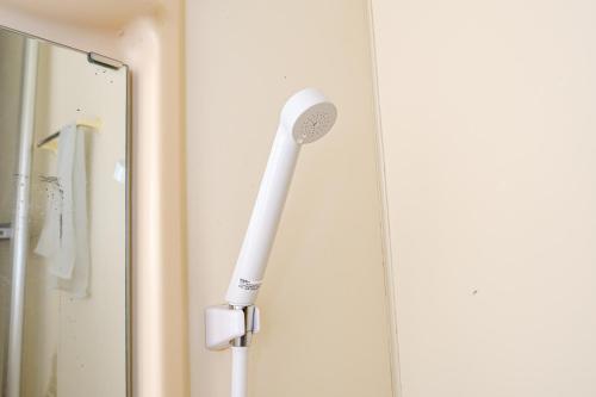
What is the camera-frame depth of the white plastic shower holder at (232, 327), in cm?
45.0
